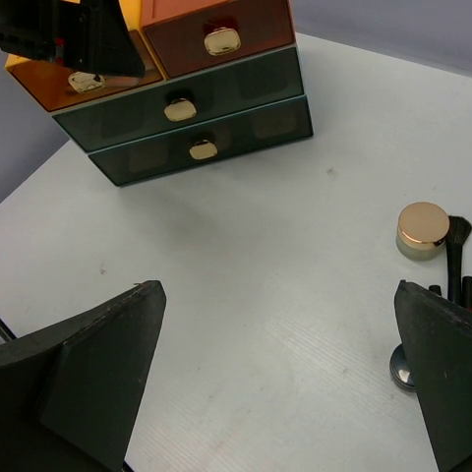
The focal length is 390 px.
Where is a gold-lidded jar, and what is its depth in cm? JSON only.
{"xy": [423, 221], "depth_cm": 43.7}
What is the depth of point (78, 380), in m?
0.087
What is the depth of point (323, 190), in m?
0.542
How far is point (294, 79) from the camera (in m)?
0.495
